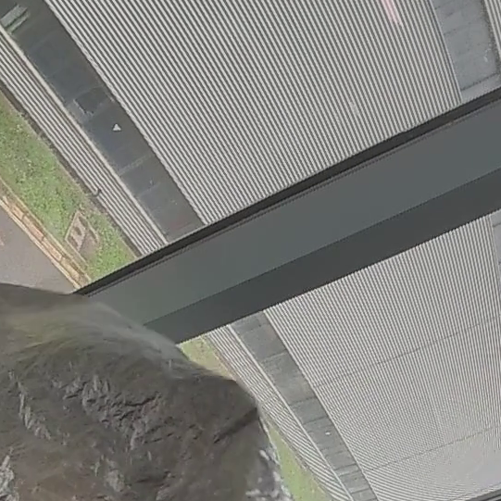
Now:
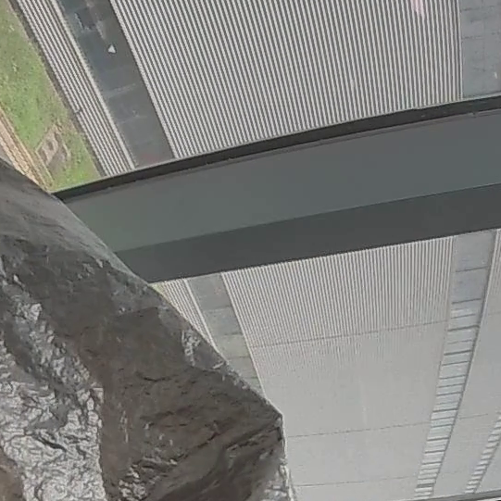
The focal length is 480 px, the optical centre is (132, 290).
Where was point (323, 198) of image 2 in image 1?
[344, 225]
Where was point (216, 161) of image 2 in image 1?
[243, 218]
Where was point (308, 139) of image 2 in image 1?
[321, 179]
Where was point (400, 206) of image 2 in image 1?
[407, 216]
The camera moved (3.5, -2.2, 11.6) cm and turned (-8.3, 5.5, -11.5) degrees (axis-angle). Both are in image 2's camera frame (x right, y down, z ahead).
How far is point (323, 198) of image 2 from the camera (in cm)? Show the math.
Match in image 1: (344, 225)
Lens distortion: too large to triangulate
Depth: about 51.0 cm
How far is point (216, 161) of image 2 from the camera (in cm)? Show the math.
Match in image 1: (243, 218)
Lens distortion: small
Corrected for the turn = (243, 218) rotated by (8.3, -5.5, 11.5) degrees = (217, 167)
Disparity in y = 167 - 161 = 6 px, too small to triangulate
Depth: about 61.9 cm
